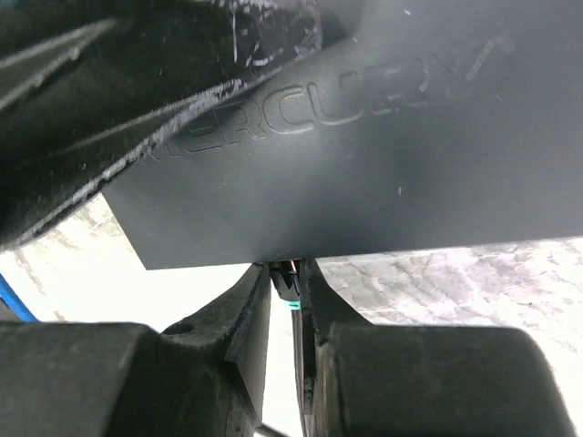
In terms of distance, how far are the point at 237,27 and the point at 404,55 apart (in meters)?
0.041

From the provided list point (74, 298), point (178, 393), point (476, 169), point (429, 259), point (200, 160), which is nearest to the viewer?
point (178, 393)

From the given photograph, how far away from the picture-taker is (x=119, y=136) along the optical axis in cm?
7.1

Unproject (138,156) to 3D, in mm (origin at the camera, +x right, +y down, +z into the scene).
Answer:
(-33, -12, 73)

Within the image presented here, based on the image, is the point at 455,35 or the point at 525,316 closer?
the point at 455,35

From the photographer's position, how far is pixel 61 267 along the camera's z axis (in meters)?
0.207

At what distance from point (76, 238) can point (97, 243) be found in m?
0.013

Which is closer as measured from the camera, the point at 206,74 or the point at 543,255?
the point at 206,74

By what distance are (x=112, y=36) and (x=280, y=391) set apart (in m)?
0.209

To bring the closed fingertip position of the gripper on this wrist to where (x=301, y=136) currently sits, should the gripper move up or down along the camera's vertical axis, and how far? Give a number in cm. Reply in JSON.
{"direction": "up", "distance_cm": 4.2}

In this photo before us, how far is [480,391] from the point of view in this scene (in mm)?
30

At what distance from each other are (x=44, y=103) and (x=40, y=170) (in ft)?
0.059

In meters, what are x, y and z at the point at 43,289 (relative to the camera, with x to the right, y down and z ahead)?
(-0.161, 0.046, 0.224)

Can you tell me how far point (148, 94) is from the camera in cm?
6.7

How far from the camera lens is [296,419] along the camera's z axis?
0.226 meters

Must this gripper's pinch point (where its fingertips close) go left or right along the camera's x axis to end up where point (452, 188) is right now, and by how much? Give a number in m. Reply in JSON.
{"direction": "right", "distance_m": 0.046}

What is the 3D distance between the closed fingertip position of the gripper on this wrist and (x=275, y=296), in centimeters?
3.2

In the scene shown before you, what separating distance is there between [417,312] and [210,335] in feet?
0.378

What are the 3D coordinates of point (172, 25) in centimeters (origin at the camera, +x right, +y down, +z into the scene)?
(-2.0, -3.1, 5.7)

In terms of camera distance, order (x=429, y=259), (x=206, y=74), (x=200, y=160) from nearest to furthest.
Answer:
(x=206, y=74) < (x=200, y=160) < (x=429, y=259)

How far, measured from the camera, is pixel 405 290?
0.152 m

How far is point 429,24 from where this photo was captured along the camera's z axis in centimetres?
7.8

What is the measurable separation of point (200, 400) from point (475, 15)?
0.091 m

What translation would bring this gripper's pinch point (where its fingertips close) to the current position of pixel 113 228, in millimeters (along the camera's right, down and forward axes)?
(-87, -13, 29)

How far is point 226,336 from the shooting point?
6.6 cm

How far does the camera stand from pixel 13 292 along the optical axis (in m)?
0.210

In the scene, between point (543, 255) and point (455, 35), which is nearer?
point (455, 35)
